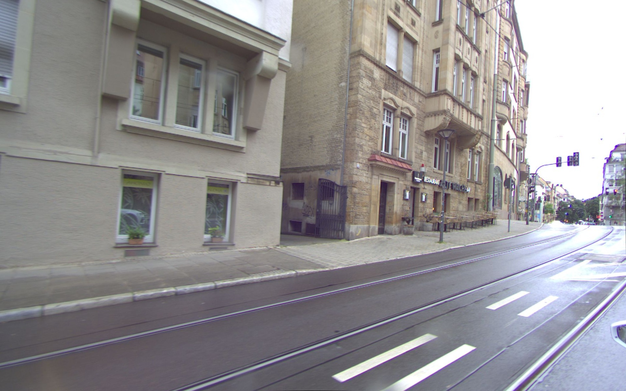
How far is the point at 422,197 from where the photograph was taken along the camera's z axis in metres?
16.5

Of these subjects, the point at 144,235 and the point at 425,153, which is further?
the point at 425,153

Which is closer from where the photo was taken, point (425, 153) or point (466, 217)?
point (425, 153)

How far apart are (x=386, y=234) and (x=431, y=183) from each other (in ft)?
18.8

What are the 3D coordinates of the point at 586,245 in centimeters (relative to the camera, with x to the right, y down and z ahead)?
(962, 161, 1141)

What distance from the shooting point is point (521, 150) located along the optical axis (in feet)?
130

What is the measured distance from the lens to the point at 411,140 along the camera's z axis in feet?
51.4

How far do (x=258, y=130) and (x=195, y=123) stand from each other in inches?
70.1

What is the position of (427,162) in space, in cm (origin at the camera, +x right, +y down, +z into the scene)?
(591, -178, 1693)

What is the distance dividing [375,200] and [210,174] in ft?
23.5

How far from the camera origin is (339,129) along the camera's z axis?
1285 centimetres

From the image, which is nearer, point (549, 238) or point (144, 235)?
point (144, 235)

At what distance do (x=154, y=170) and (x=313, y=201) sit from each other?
22.7 feet

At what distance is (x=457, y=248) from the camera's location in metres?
10.7

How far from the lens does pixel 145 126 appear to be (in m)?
7.62

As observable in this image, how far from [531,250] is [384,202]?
5951 millimetres

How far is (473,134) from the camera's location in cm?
1897

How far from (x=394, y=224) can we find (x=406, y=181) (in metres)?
2.20

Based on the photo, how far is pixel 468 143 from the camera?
19.3 metres

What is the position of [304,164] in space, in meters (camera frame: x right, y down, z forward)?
(-0.49, -1.42, 14.39)

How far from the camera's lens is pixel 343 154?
12568mm

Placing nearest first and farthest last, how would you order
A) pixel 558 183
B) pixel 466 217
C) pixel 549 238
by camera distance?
pixel 549 238
pixel 466 217
pixel 558 183

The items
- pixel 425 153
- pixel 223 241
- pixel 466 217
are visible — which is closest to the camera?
pixel 223 241
